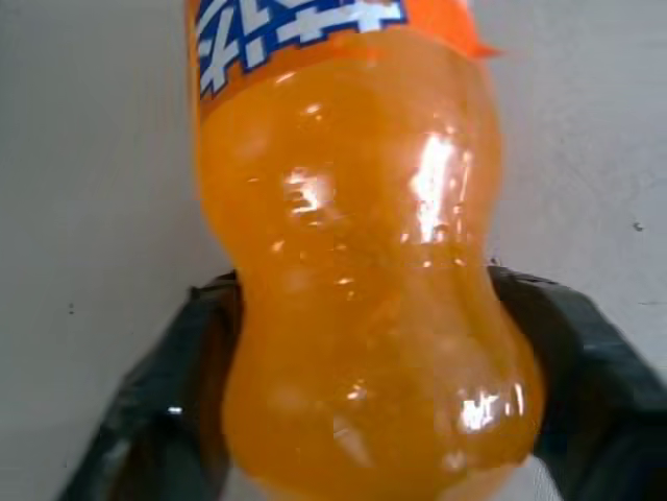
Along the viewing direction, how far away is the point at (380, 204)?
Approximately 0.064 m.
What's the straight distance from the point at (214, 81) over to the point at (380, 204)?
Approximately 0.040 m.
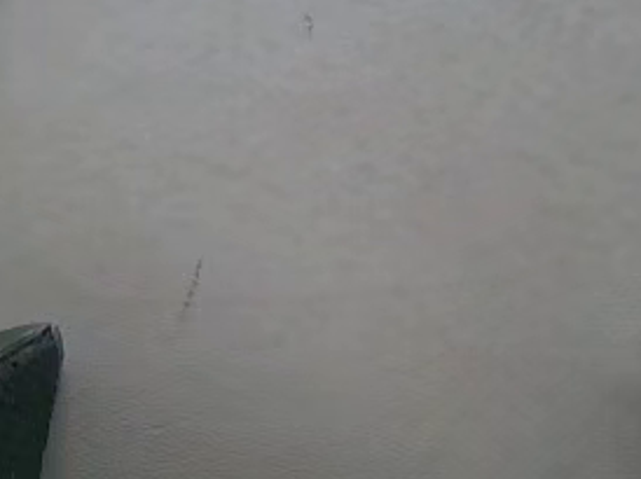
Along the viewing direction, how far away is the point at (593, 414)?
Approximately 0.100 m.
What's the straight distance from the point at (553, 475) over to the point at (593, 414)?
Approximately 0.009 m.
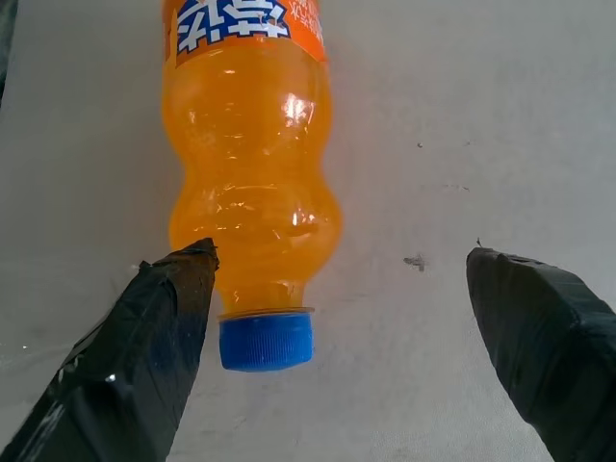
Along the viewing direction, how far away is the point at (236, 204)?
Approximately 0.109 m.
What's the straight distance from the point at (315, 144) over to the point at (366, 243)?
Approximately 0.048 m.
